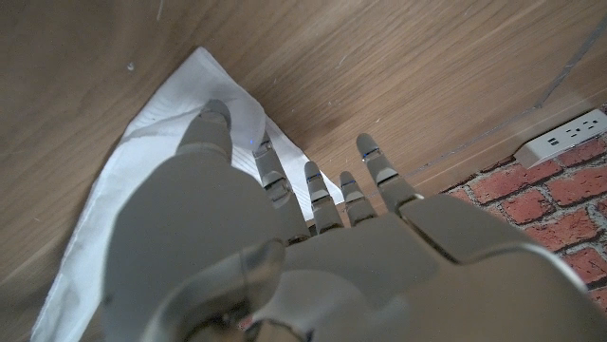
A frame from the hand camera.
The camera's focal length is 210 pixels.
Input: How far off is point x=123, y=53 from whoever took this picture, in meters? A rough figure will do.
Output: 0.11 m
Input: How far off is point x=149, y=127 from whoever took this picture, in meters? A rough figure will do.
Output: 0.14 m
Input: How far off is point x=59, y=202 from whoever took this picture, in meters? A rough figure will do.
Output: 0.17 m
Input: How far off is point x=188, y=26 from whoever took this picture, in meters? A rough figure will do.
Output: 0.11 m
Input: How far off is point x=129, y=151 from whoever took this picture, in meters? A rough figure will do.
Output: 0.15 m
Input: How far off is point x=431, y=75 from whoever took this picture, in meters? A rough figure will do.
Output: 0.20 m
